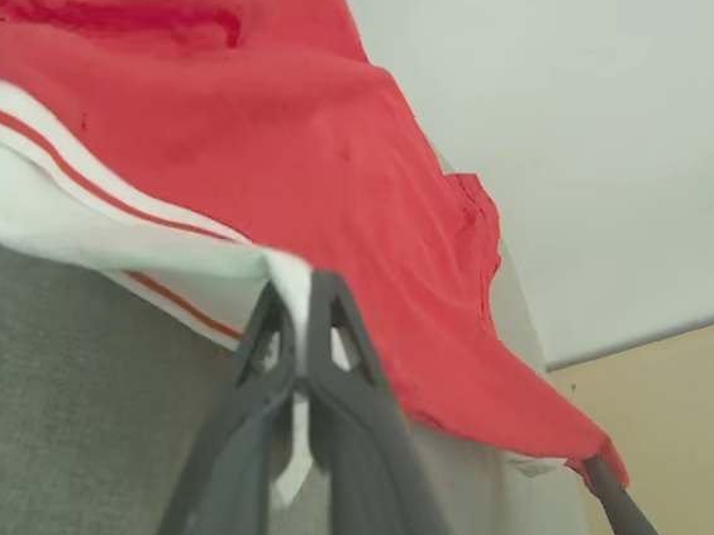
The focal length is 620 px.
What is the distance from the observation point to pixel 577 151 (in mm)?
878

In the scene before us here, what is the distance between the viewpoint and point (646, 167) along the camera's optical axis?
0.90m

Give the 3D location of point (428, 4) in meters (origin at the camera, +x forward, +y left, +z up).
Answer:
(0.698, -0.078, 0.294)

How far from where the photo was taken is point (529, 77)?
786 millimetres

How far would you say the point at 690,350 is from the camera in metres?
1.19

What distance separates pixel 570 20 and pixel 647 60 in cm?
11.9

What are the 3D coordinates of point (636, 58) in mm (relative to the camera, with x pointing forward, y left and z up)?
(771, -333, 251)

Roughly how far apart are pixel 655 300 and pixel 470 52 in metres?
0.64

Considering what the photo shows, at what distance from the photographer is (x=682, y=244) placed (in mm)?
1037

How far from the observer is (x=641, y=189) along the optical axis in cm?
93.2

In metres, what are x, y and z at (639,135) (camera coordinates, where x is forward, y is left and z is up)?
(0.862, -0.376, 0.177)

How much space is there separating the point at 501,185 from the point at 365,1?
0.35m

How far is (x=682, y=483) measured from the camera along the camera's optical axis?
42.55 inches

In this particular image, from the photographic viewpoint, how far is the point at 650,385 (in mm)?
1194

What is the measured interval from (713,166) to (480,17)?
43.4cm

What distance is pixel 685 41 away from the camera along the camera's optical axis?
2.491ft
